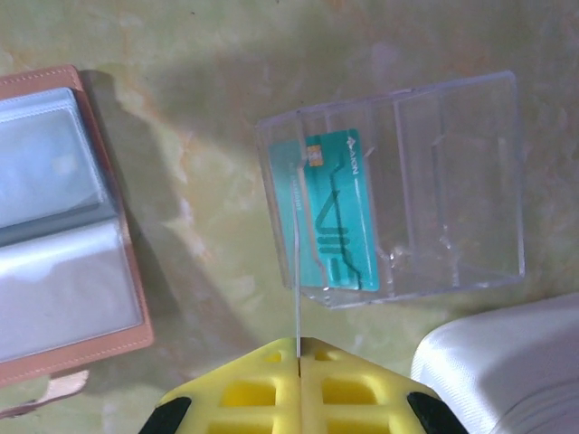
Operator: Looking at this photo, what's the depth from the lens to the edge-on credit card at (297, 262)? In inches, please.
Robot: About 8.6 in
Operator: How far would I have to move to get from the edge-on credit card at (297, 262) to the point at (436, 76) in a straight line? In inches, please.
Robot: About 5.7 in
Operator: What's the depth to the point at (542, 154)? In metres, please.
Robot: About 0.239 m
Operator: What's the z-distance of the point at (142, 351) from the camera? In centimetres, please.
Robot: About 21.9 cm
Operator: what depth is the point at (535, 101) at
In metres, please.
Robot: About 0.231 m
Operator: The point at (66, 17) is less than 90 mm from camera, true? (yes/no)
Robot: No
